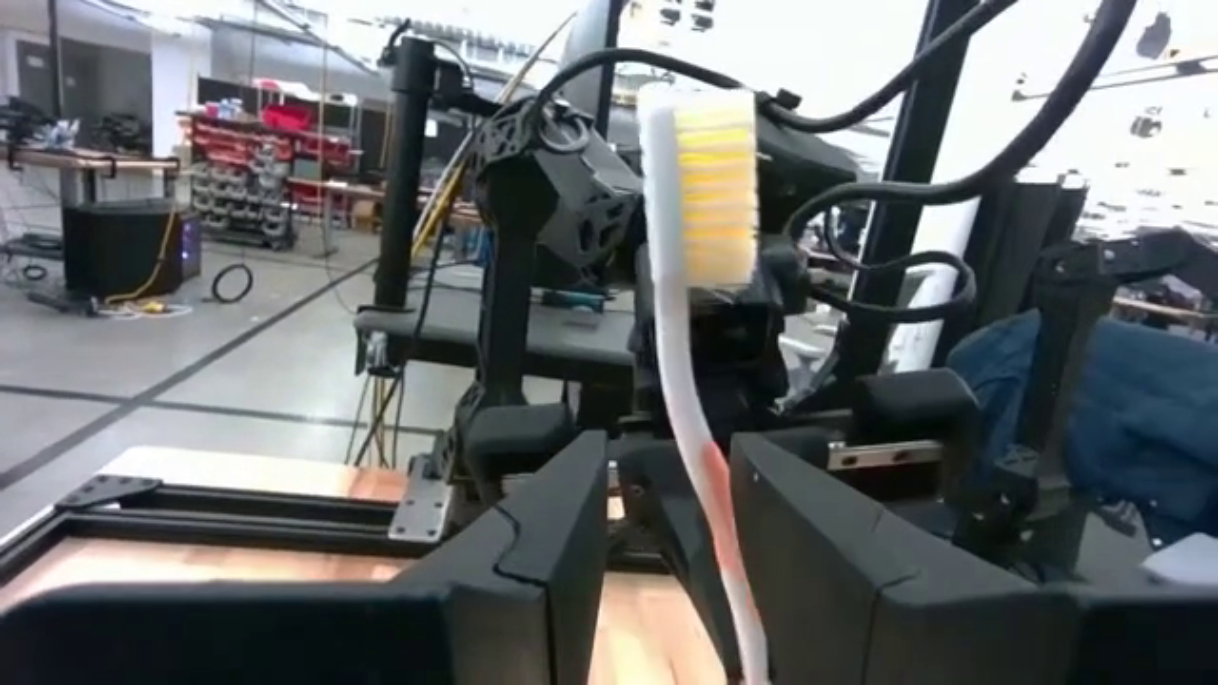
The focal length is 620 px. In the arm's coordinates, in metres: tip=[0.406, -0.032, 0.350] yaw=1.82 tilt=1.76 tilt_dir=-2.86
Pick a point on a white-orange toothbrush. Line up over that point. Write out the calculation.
White-orange toothbrush: at (695, 231)
Spot straight below the gripper: (671, 455)
Error right in the image ≈ -0.004 m
Error up in the image ≈ -0.007 m (as if seen from straight overhead; perspective puts the point's pixel above the landing spot)
Image right, in the arm's axes = (cos(yaw), sin(yaw)) = (cos(1.82), sin(1.82)) = (-0.247, 0.969)
Image up, in the arm's axes = (-sin(yaw), cos(yaw)) = (-0.969, -0.247)
Move = error right × image right + error up × image up = -0.004 × (-0.247, 0.969) + (-0.007) × (-0.969, -0.247) = (0.008, -0.002) m
New position = tip + move = (0.406, -0.032) + (0.008, -0.002) = (0.414, -0.034) m
Distance to move = √(0.008² + (-0.002)²) = 0.008 m
Lined up already (within 0.02 m)? 0.008 < 0.02, so yes
